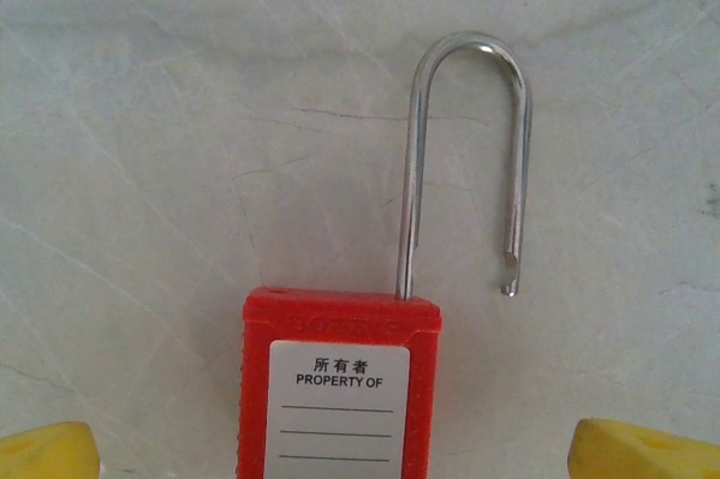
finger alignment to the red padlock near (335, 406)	0.001 m to the right, 0.008 m up
